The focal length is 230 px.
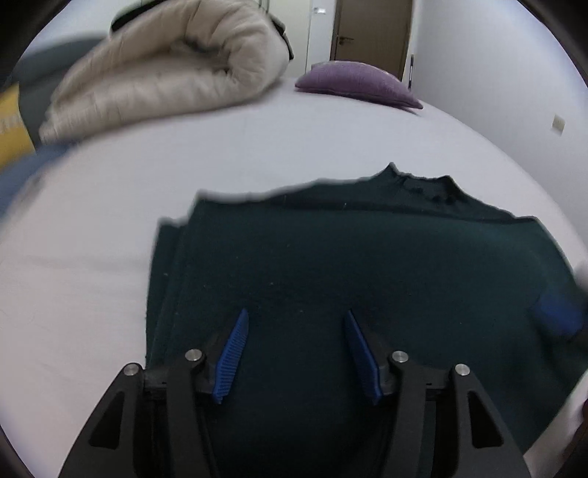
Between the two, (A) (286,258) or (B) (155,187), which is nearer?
(A) (286,258)

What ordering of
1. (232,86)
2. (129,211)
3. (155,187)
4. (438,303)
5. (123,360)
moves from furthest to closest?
1. (232,86)
2. (155,187)
3. (129,211)
4. (438,303)
5. (123,360)

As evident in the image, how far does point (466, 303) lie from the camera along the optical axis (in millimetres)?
116

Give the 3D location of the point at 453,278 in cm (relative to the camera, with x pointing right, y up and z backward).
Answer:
(11.1, -1.9, -12.7)

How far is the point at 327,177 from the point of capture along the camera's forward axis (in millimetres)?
220

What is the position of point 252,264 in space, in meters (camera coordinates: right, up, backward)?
(-0.024, -0.008, -0.126)

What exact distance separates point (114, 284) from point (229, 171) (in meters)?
0.16

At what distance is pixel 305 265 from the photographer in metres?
0.13

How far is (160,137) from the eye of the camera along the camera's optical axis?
299 mm

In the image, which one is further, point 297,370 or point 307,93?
point 307,93

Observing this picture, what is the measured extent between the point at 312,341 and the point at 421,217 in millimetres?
137

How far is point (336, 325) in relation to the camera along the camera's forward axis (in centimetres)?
10.8

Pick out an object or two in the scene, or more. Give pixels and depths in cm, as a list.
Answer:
- bed (257, 146): 26.3 cm

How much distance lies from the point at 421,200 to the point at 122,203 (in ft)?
1.01

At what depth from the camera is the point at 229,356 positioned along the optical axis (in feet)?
0.26

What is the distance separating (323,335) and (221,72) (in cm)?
52.9

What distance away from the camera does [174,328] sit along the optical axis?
0.10 m

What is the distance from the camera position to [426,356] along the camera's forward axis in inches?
3.83
